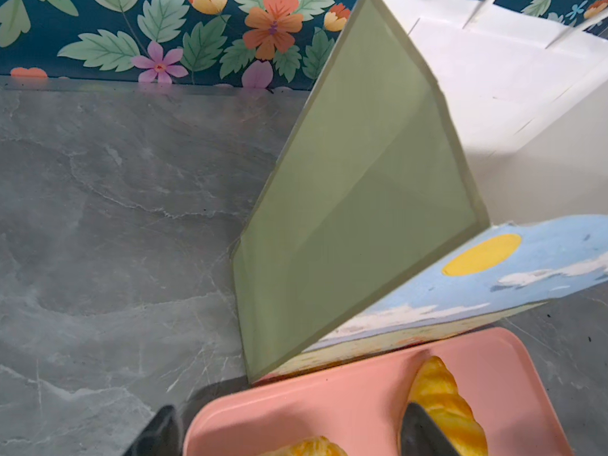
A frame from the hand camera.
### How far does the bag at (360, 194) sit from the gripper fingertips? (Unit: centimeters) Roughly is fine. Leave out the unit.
10

